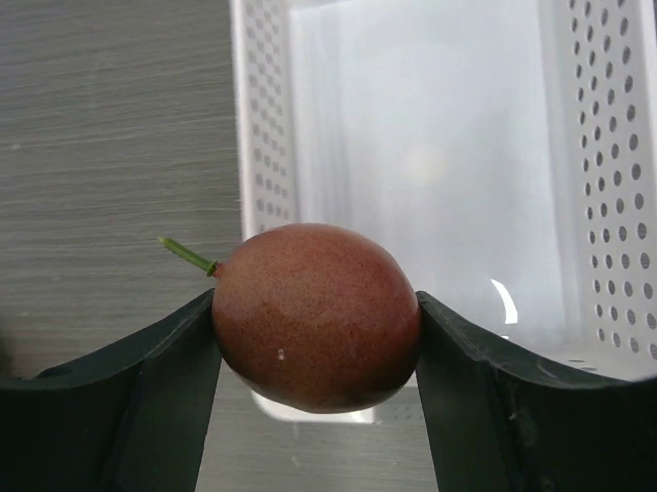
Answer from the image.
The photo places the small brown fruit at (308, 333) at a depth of 0.107 m.
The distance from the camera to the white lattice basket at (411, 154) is 0.285 m.
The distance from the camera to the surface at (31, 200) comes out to 0.346 m.
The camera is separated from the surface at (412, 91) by 0.286 m.
